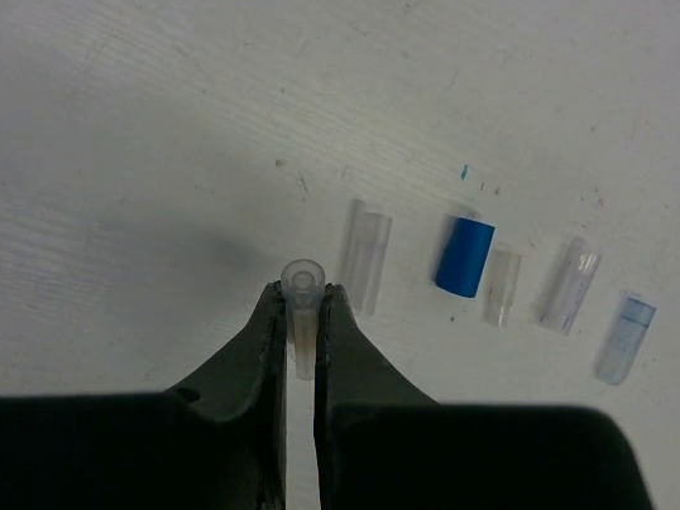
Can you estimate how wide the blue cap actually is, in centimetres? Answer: 1.7 centimeters.
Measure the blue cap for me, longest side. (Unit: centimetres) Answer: 3.1 centimeters.
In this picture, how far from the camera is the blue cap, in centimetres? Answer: 20.0 centimeters.
